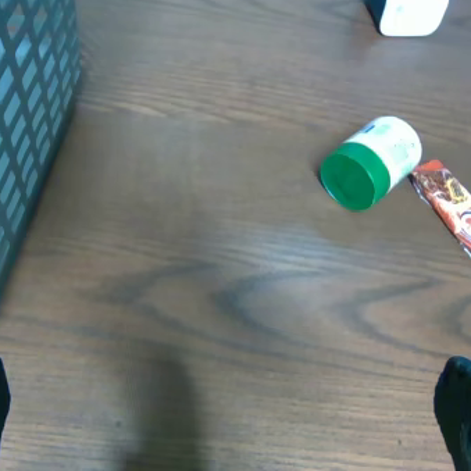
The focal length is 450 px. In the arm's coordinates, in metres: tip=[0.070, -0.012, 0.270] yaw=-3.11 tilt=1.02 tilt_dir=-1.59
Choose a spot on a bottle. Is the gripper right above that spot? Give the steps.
Bottle: at (377, 157)
Where the gripper would land: below the picture
Error right in the picture ~ 0.167 m
Error up in the picture ~ 0.254 m
Picture right, in the arm's axes = (cos(yaw), sin(yaw)) = (cos(-3.11), sin(-3.11)) = (-1.000, -0.032)
Picture up, in the arm's axes = (-sin(yaw), cos(yaw)) = (0.032, -1.000)
Move = error right * picture right + error up * picture up = 0.167 * (-1.000, -0.032) + 0.254 * (0.032, -1.000) = (-0.159, -0.259) m
Target = tip + move = (0.070, -0.012) + (-0.159, -0.259) = (-0.089, -0.271) m
Distance to move = sqrt((-0.159)**2 + (-0.259)**2) = 0.304 m
Lined up (within 0.02 m)? 0.304 >= 0.02, so no
